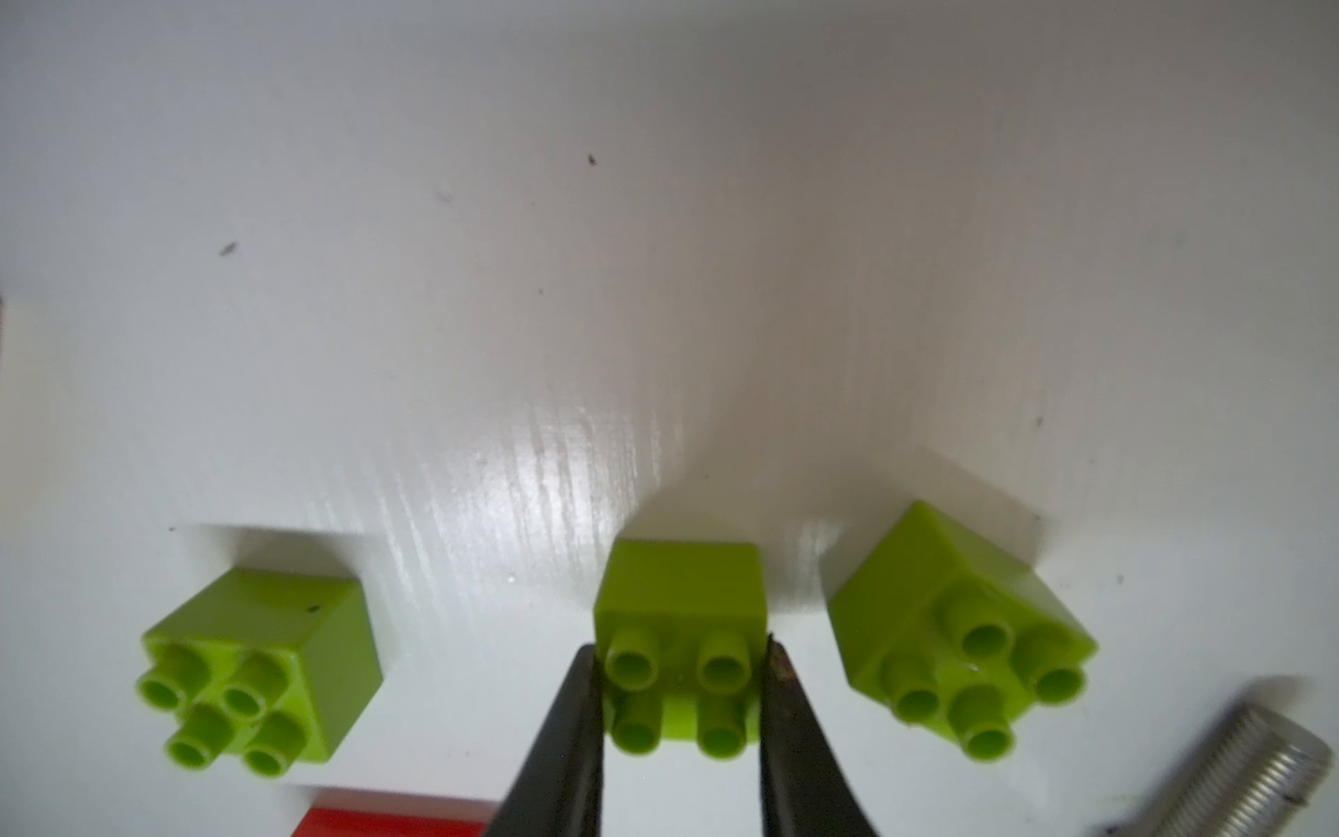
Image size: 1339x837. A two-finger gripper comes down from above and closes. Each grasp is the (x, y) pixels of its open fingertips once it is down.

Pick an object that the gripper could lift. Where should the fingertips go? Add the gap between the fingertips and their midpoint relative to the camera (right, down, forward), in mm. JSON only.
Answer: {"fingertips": [[737, 633], [1129, 560]], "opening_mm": 81, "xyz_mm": [52, 37, 99]}

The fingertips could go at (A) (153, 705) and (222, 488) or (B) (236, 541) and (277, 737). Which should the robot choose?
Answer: B

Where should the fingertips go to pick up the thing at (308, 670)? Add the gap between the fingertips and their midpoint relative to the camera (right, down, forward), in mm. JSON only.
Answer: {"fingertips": [[84, 587], [463, 698]], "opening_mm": 83, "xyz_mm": [-91, 50, 107]}

